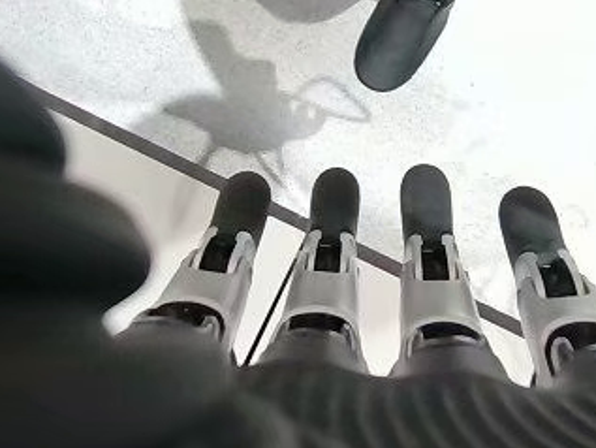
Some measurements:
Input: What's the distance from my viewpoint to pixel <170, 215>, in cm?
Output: 43.2 cm
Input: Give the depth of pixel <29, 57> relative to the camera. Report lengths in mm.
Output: 608 mm
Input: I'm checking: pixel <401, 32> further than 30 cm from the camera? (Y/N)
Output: Y
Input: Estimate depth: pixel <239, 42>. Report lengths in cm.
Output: 57.3 cm
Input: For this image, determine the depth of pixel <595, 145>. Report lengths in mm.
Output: 554 mm
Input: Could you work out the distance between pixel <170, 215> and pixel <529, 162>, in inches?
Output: 14.5 in
